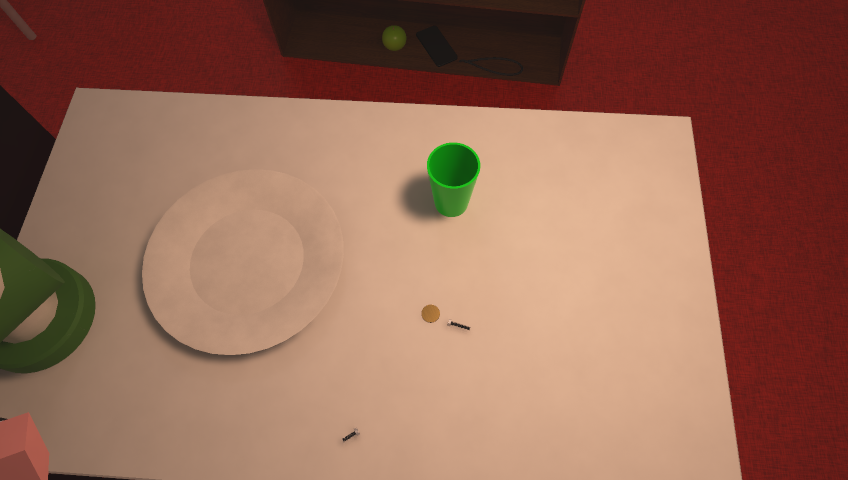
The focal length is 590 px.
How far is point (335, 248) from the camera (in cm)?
76.2
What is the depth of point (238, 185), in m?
0.81
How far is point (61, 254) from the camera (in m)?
0.78
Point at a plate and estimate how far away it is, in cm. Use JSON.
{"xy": [242, 262], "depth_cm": 77.0}
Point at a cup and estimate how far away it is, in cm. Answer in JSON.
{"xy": [452, 172], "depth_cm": 78.1}
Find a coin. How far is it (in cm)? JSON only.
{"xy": [430, 313], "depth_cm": 73.9}
